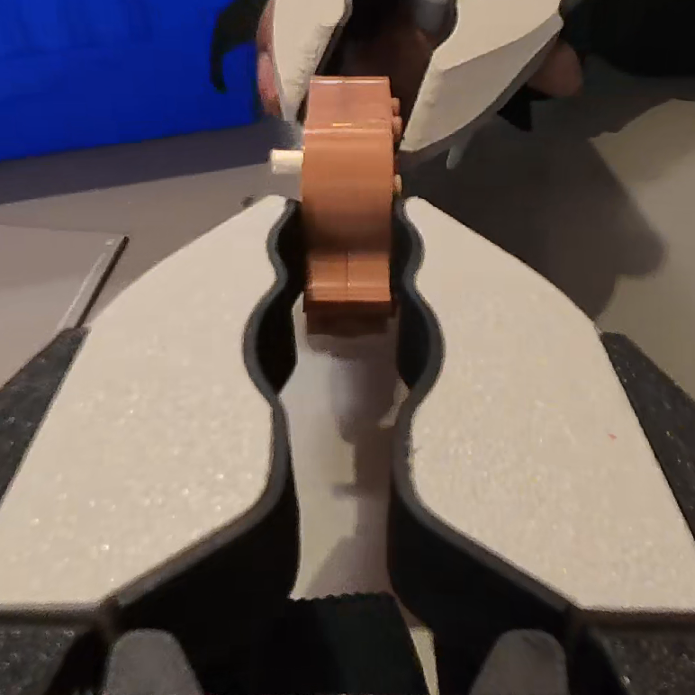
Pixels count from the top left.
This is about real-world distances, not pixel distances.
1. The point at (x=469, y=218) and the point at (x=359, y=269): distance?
Approximately 0.16 m
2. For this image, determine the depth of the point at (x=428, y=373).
Approximately 0.09 m
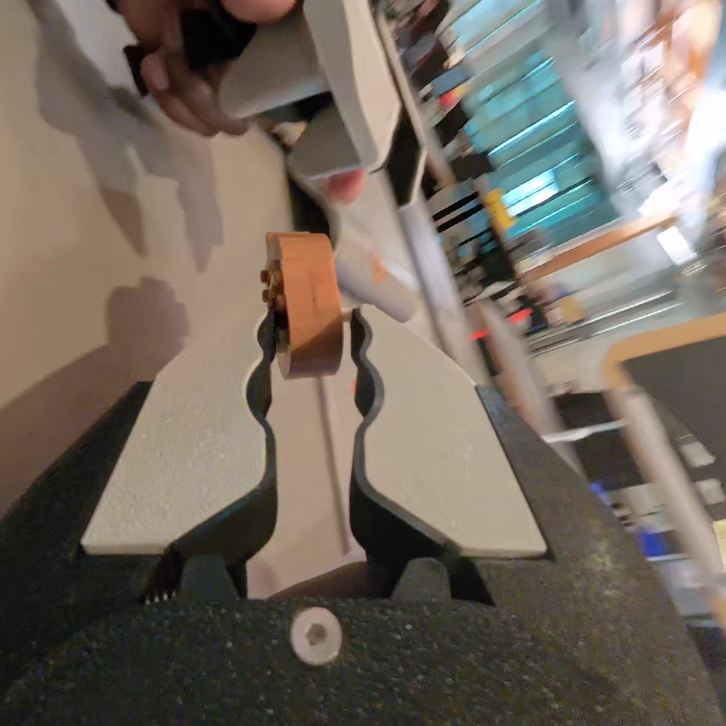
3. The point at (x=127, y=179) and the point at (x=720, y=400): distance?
Approximately 0.61 m
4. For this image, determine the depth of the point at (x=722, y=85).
Approximately 3.60 m
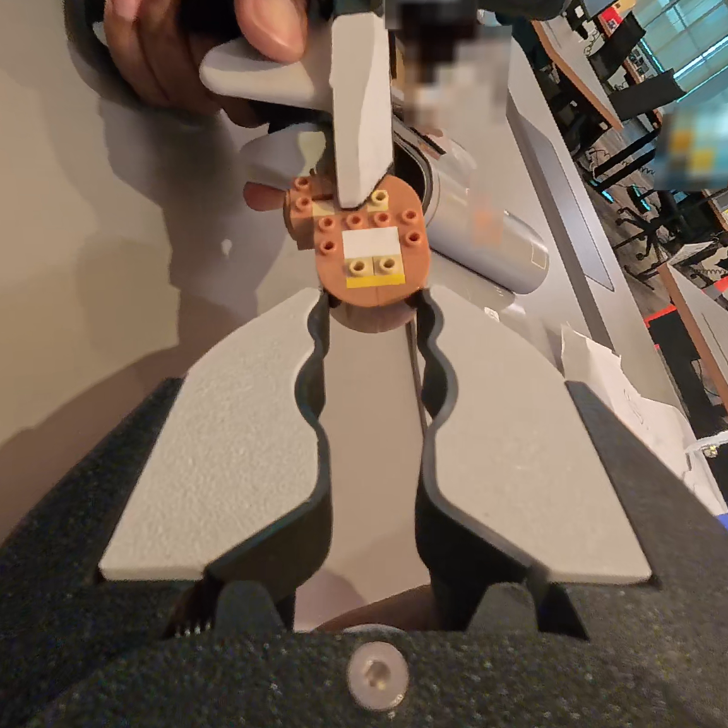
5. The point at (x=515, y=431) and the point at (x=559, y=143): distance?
Approximately 0.77 m
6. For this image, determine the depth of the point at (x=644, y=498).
Approximately 0.07 m
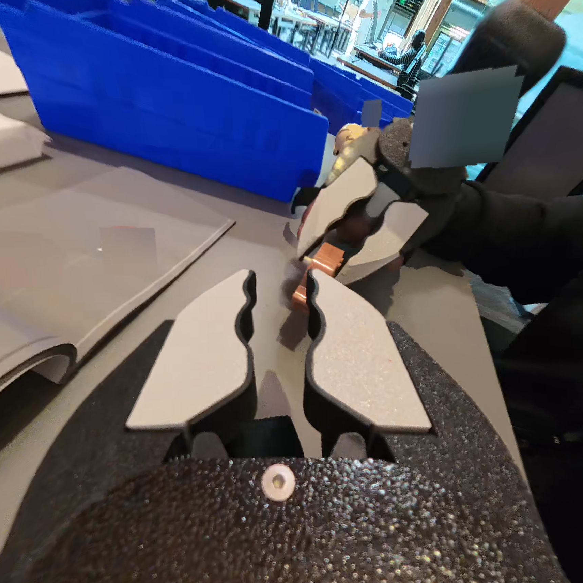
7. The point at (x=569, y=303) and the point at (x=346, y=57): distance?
Approximately 4.20 m
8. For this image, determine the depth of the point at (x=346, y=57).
Approximately 3.38 m
